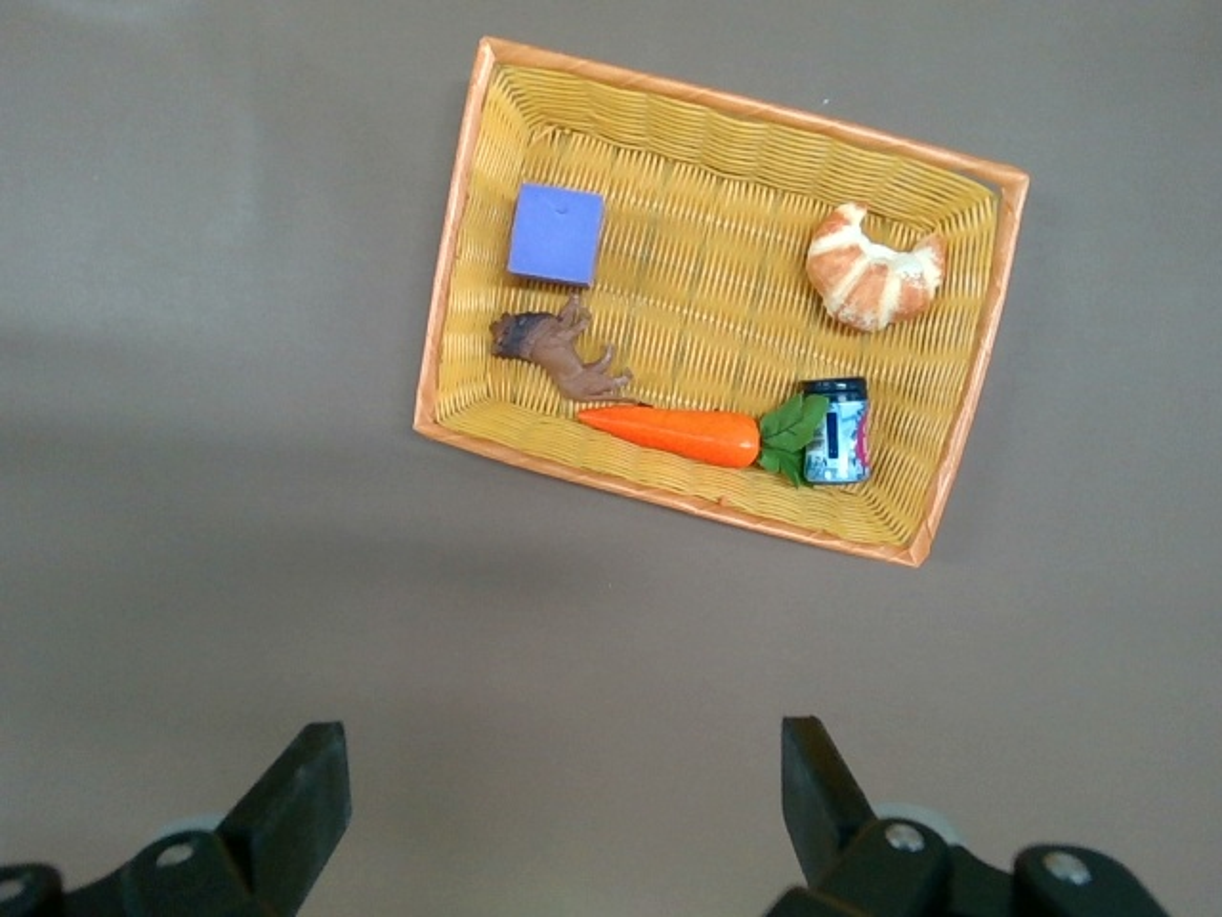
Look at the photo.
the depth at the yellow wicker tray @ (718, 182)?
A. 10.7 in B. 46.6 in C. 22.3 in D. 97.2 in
C.
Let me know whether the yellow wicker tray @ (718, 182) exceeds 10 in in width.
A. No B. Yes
B.
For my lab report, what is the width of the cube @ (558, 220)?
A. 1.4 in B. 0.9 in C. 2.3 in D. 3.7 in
C.
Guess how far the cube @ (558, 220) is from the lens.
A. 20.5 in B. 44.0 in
A.
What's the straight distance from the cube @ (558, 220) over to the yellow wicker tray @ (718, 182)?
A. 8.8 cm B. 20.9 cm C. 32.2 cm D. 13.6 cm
D.
